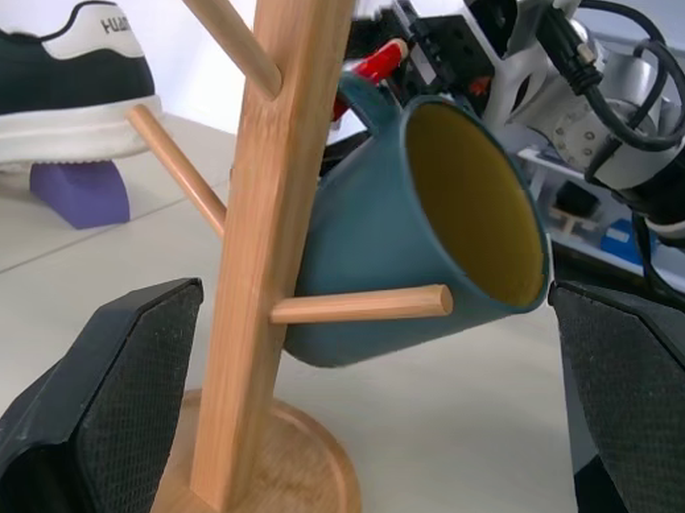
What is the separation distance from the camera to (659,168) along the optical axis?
0.32 meters

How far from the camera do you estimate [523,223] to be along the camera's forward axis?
0.654ft

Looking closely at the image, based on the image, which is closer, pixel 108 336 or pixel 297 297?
pixel 108 336

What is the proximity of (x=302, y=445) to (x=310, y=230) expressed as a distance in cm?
13.2

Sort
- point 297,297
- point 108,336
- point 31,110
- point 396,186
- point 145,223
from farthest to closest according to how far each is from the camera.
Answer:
point 145,223 > point 31,110 > point 297,297 > point 396,186 > point 108,336

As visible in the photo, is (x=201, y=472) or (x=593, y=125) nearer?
(x=201, y=472)

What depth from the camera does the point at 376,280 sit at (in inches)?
6.32

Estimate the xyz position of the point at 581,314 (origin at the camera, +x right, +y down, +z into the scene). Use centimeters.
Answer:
(4.3, 1.0, 9.4)

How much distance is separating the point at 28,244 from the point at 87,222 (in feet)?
0.17

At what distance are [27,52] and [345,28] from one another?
327 millimetres

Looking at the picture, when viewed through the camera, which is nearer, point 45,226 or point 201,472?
point 201,472

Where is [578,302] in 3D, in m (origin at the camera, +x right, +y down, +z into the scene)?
(0.043, 0.008, 0.096)

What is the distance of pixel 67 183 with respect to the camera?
0.41m

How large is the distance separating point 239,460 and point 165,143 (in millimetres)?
125

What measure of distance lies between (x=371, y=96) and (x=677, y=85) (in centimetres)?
21.7

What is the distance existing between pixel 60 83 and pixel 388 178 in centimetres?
32.7

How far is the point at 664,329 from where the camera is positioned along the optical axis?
0.246 ft

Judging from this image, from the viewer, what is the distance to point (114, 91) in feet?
1.27

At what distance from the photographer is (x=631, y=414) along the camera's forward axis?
0.08 m

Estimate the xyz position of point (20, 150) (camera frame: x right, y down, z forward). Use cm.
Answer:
(-24.4, -8.0, 38.9)

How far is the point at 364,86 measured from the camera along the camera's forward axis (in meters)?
0.17

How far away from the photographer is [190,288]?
3.84 inches

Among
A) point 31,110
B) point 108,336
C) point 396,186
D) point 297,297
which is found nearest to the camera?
point 108,336
